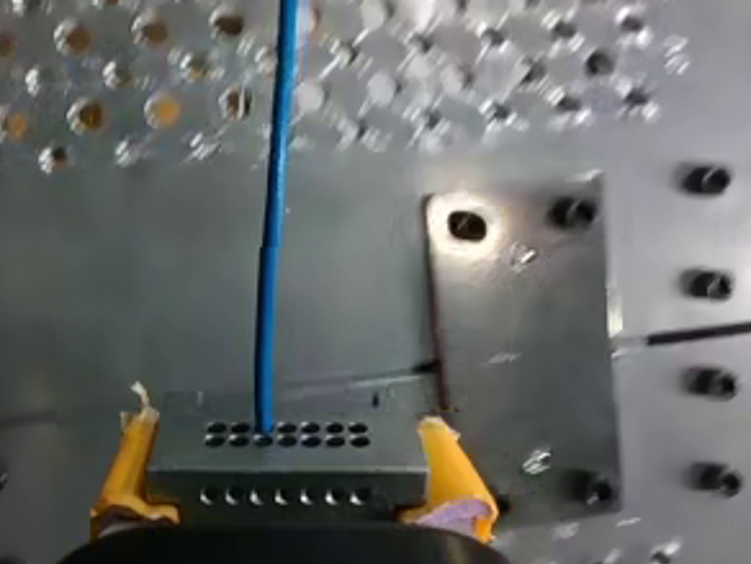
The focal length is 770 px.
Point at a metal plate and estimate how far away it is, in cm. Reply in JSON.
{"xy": [515, 263], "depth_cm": 21.4}
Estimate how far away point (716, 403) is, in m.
0.231
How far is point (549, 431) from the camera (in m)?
0.222
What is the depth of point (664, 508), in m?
0.234
